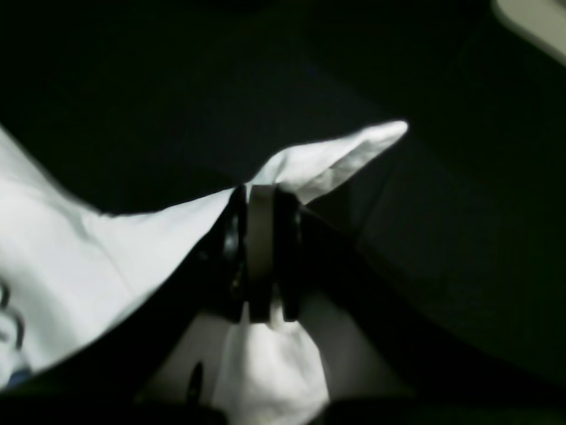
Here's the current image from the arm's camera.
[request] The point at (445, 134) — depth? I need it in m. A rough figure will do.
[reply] 0.26
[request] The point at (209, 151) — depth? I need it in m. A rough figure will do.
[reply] 0.23
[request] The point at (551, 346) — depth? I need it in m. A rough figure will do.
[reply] 0.22
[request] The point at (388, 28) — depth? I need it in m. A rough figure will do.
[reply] 0.29
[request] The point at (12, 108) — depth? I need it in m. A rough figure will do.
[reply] 0.22
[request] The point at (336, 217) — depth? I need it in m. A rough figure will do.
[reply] 0.23
